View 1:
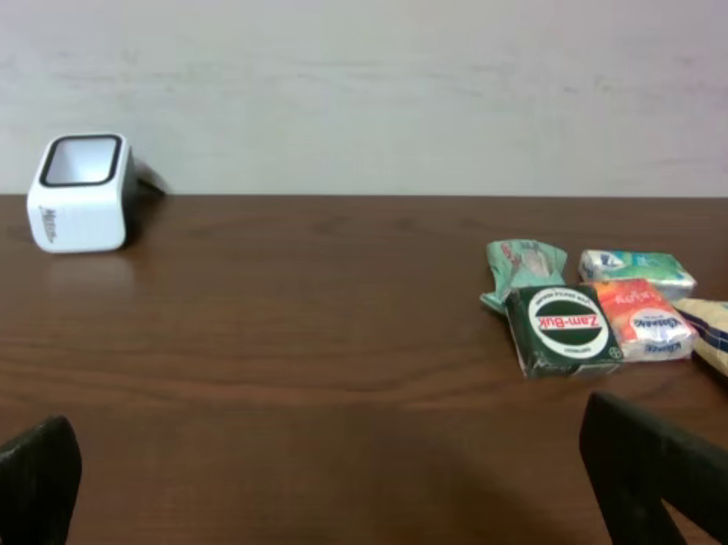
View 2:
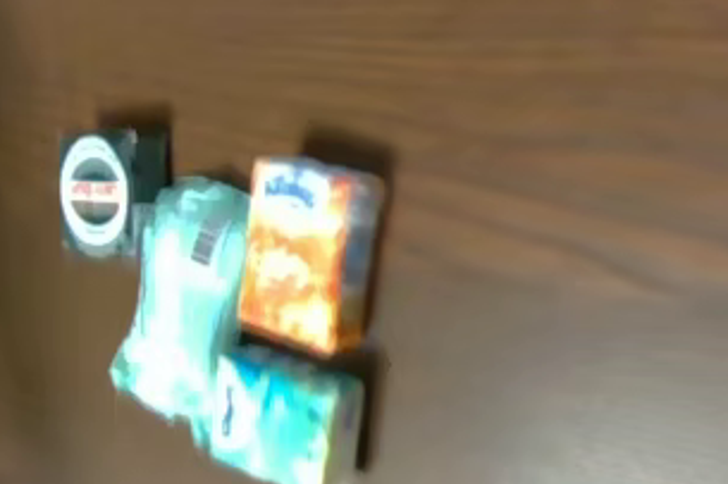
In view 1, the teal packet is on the right.
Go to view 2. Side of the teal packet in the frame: left.
